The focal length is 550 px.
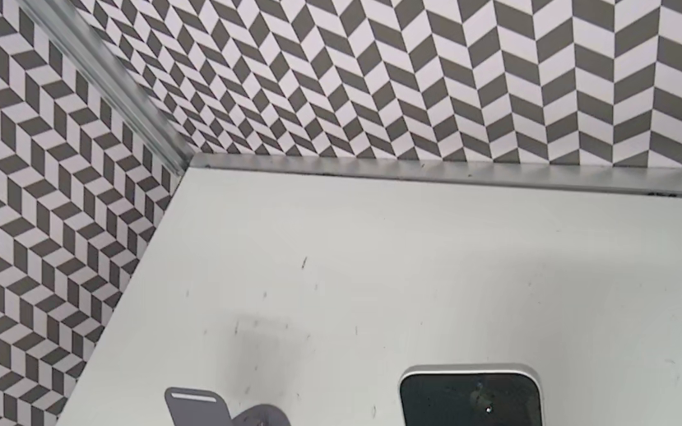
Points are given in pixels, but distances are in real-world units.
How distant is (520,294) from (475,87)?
15.6cm

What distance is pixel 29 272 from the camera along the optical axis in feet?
2.03

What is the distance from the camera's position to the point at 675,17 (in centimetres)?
38.7

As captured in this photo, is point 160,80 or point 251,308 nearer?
point 251,308

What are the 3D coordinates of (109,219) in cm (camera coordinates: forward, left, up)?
(72.2, 31.4, -0.9)

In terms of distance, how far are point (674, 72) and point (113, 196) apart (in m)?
0.61

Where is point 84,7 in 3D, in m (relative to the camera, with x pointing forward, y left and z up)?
(0.584, 0.269, 0.197)

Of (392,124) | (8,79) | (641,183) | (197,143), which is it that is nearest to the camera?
(641,183)

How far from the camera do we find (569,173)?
0.50 m

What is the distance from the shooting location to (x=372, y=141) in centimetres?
57.2

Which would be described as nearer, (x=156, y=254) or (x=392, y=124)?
(x=392, y=124)

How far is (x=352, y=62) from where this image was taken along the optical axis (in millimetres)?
505

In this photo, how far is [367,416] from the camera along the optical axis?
17.28 inches

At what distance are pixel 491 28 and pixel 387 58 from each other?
0.281 ft

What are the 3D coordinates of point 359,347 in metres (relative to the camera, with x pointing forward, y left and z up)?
(0.481, -0.016, -0.112)

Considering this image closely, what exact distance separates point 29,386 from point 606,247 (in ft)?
2.07

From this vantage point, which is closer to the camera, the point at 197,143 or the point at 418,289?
the point at 418,289

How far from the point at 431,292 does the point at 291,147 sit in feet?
0.77

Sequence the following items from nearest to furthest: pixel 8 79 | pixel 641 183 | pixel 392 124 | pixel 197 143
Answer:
pixel 641 183 < pixel 392 124 < pixel 8 79 < pixel 197 143

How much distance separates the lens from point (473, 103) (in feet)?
1.61

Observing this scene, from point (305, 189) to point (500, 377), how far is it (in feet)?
1.24

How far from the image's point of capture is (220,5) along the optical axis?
1.659 ft

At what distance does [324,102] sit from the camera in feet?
1.82
